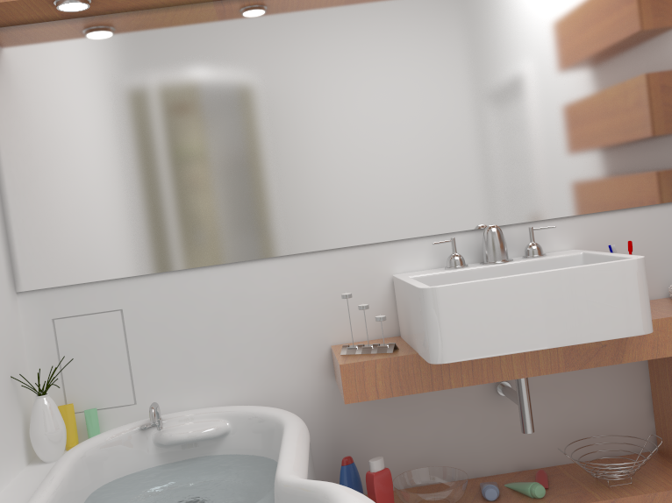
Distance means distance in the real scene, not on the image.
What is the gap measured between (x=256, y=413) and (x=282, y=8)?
1.36 meters

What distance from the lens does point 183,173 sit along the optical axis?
263 cm

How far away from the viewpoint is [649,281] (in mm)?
2787

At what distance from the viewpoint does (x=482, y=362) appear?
2382 millimetres

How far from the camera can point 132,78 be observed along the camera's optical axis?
2.61 meters

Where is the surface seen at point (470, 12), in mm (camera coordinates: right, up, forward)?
(462, 821, 2690)

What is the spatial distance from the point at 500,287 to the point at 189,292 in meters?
1.08

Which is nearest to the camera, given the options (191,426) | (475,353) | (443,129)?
(475,353)

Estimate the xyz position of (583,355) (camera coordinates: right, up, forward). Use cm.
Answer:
(76, -32, 241)

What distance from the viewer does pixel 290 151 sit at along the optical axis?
2.66 m

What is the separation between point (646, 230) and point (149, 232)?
173cm

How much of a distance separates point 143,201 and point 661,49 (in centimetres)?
187

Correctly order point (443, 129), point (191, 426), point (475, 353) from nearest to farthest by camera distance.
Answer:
1. point (475, 353)
2. point (191, 426)
3. point (443, 129)

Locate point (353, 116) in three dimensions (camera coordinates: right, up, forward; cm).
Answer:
(6, 46, 267)

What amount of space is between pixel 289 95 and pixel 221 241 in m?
0.55

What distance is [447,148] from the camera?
2.70 meters

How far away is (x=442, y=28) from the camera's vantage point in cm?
268

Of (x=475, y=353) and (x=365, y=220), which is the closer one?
(x=475, y=353)

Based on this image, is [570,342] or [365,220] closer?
[570,342]

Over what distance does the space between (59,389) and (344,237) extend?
3.64 feet

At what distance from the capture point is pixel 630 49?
2.74 meters

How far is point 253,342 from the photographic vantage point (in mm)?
2684
